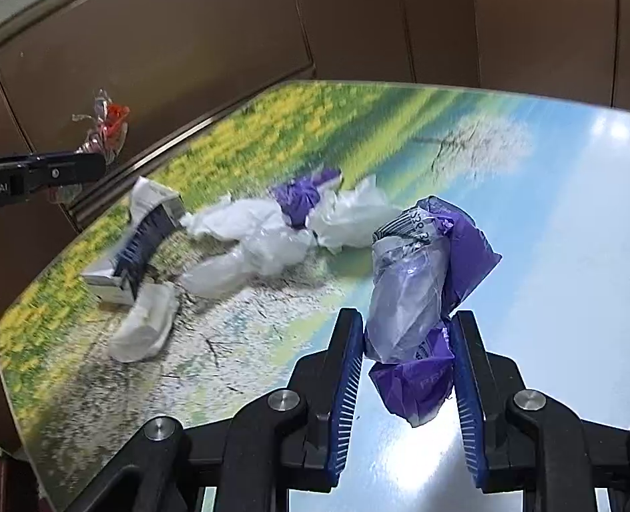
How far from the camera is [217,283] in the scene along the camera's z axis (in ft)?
1.02

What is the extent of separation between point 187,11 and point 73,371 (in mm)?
588

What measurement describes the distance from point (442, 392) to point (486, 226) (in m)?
0.21

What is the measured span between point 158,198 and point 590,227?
38.6 centimetres

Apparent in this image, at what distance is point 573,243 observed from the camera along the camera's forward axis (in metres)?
0.24

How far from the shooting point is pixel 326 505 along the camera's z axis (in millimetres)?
183

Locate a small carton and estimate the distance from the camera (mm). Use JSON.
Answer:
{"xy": [139, 243], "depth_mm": 372}

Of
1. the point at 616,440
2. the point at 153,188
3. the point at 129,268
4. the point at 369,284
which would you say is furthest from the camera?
the point at 153,188

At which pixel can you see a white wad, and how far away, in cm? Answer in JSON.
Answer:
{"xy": [146, 330], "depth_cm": 29.6}

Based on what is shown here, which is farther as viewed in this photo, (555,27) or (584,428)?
(555,27)

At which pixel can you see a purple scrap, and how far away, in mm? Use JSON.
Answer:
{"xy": [299, 192], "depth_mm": 321}

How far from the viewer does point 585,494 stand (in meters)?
0.05

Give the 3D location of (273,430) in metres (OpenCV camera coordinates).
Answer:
(-0.009, 0.033, 0.073)

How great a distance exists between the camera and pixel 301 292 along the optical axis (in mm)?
296

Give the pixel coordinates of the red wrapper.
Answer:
(106, 118)

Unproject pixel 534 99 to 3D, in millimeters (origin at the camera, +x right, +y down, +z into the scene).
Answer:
(246, -179, 395)

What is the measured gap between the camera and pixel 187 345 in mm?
292

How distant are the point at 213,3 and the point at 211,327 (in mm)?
595

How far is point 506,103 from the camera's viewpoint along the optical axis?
404 mm

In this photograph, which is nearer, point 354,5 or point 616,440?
point 616,440

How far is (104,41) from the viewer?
54.2 centimetres
